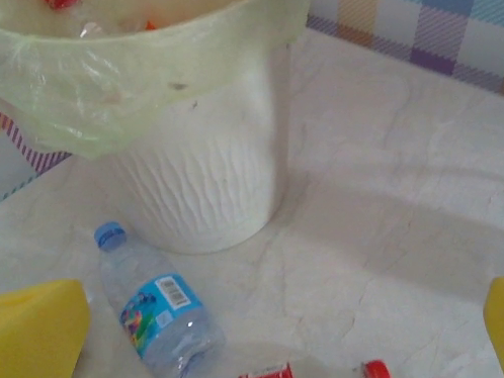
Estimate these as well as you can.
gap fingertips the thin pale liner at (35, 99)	0.244 meters.
